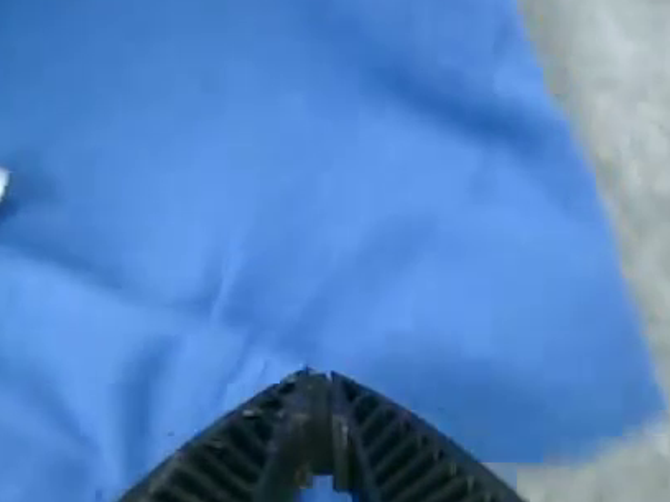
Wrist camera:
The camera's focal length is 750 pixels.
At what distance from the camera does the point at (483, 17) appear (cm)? Roughly 15.6 cm.
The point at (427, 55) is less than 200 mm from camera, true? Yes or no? yes
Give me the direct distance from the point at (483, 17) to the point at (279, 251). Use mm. My estimate is 65 mm.
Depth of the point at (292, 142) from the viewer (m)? I'd estimate 0.159 m.
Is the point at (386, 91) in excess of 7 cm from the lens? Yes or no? yes
